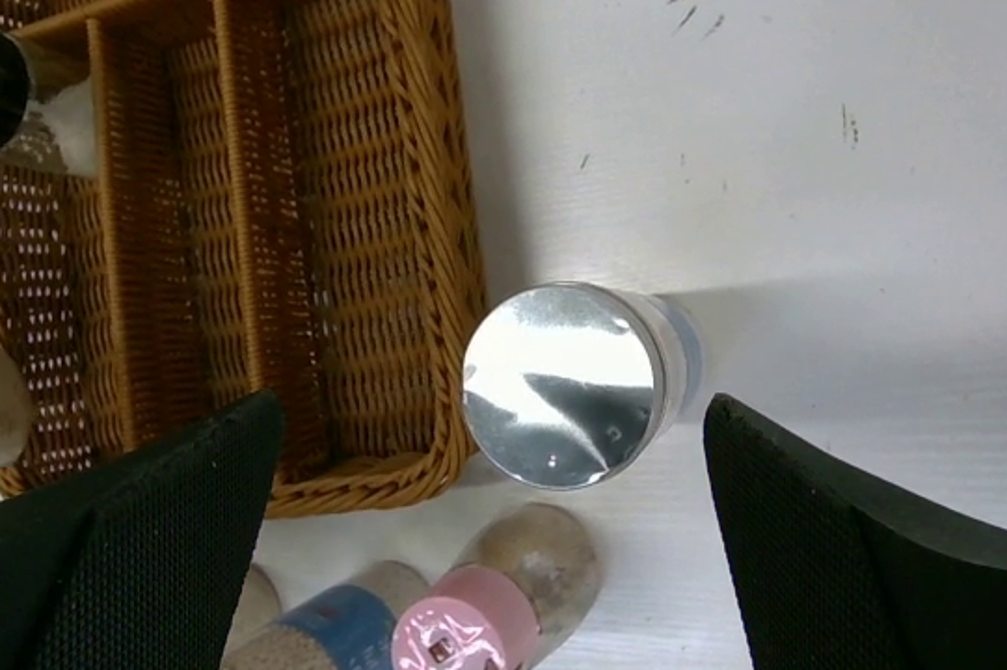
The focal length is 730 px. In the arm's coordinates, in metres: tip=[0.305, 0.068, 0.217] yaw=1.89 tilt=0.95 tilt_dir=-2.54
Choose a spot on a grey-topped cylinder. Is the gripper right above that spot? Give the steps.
Grey-topped cylinder: pixel (583, 373)
Where the gripper would land: (569, 388)
Error right in the image ≈ 0.004 m
Error up in the image ≈ 0.004 m
Image right, in the arm's axes = (cos(yaw), sin(yaw)) = (cos(1.89), sin(1.89)) = (-0.314, 0.949)
Image up, in the arm's axes = (-sin(yaw), cos(yaw)) = (-0.949, -0.314)
Move = error right × image right + error up × image up = 0.004 × (-0.314, 0.949) + 0.004 × (-0.949, -0.314) = (-0.005, 0.003) m
Target = tip + move = (0.305, 0.068) + (-0.005, 0.003) = (0.300, 0.071) m
Length of the move = √((-0.005)² + 0.003²) = 0.006 m
Lined up (within 0.02 m)? 0.006 < 0.02, so yes
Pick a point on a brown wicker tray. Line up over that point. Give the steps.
Brown wicker tray: pixel (272, 233)
Where the gripper would land: (569, 388)
Error right in the image ≈ -0.188 m
Error up in the image ≈ 0.063 m
Image right, in the arm's axes = (cos(yaw), sin(yaw)) = (cos(1.89), sin(1.89)) = (-0.314, 0.949)
Image up, in the arm's axes = (-sin(yaw), cos(yaw)) = (-0.949, -0.314)
Move = error right × image right + error up × image up = -0.188 × (-0.314, 0.949) + 0.063 × (-0.949, -0.314) = (-0.001, -0.198) m
Target = tip + move = (0.305, 0.068) + (-0.001, -0.198) = (0.304, -0.130) m
Length of the move = √((-0.001)² + (-0.198)²) = 0.198 m
Lined up to begin with (within 0.02 m)? 0.198 ≥ 0.02, so no
